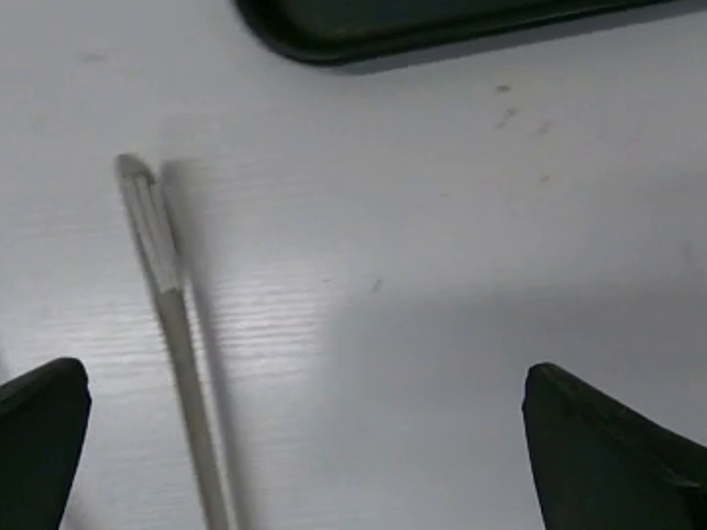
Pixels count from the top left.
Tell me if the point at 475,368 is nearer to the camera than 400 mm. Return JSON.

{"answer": true}

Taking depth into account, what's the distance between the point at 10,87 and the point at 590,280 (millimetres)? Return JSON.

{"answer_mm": 248}

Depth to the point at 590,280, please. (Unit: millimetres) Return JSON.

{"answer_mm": 291}

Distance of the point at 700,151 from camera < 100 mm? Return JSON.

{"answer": false}

